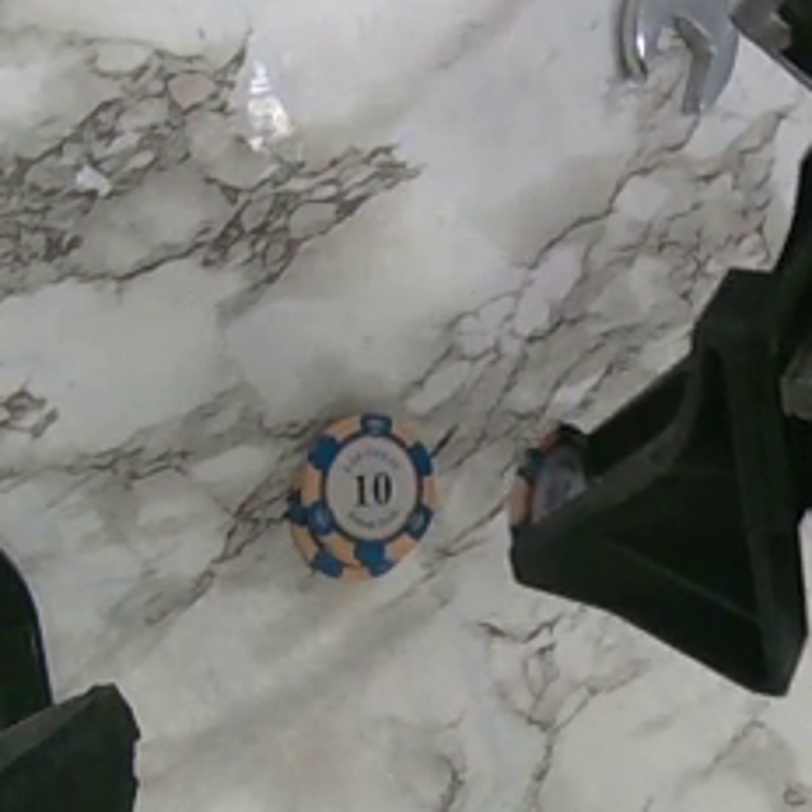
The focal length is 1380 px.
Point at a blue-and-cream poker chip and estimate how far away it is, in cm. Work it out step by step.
Pixel: (365, 491)
Edge pixels: (362, 414), (362, 579)
Size in the image = 579 - 414 = 165 px
Real size ≈ 4.5 cm
Depth = focal length · real size / size in the image = 1380 · 4.5 / 165 = 37.6 cm
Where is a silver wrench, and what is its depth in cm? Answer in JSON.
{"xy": [684, 1], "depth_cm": 43.5}
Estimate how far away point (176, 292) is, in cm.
34.5
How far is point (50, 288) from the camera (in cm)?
32.5
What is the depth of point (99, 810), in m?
0.141
